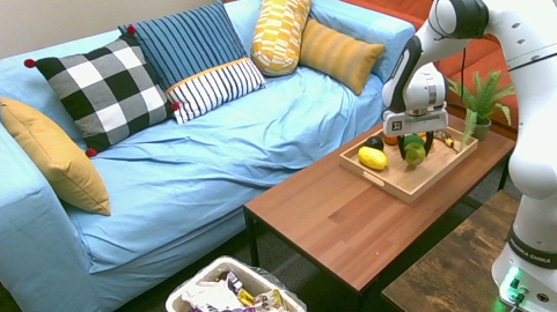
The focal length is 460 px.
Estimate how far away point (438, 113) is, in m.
1.389
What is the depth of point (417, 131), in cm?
141.1
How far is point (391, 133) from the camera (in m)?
1.402
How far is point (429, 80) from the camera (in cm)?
122.4
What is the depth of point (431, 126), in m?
1.409
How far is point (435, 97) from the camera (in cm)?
122.9
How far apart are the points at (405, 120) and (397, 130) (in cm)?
3.7
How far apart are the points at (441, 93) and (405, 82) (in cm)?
13.2
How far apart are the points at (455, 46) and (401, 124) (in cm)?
38.5
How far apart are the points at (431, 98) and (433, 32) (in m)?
0.223
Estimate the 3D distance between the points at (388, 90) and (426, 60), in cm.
16.4
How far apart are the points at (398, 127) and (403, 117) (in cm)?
3.6
